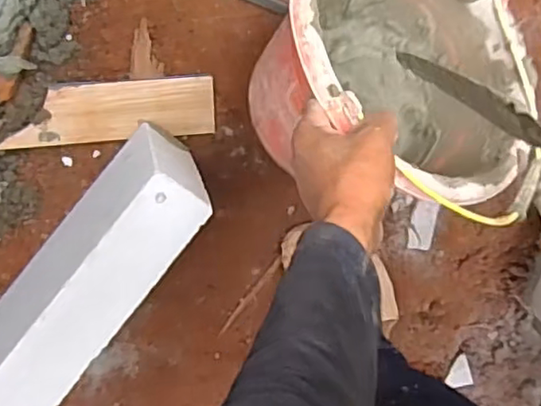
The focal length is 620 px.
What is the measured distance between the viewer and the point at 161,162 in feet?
2.112

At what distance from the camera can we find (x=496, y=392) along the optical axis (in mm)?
1082

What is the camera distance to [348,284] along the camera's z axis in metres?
0.400

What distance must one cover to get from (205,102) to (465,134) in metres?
0.325

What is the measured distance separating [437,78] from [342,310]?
0.269 metres

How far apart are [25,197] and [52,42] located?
0.689 ft

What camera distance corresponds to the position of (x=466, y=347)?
103.8 cm

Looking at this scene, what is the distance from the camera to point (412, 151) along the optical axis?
2.281 feet

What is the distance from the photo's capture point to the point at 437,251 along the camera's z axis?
0.906 meters

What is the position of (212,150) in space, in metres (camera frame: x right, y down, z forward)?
(-0.075, -0.072, 0.812)

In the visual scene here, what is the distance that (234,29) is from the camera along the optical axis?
0.763 meters

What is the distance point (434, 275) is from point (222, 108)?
1.285ft

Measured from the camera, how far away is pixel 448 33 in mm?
679

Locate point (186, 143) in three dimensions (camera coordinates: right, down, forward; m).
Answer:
(-0.110, -0.082, 0.813)

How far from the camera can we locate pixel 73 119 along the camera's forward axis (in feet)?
2.517

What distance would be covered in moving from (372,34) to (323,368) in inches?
18.61

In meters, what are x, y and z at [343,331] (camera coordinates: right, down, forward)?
(0.043, 0.072, 0.381)
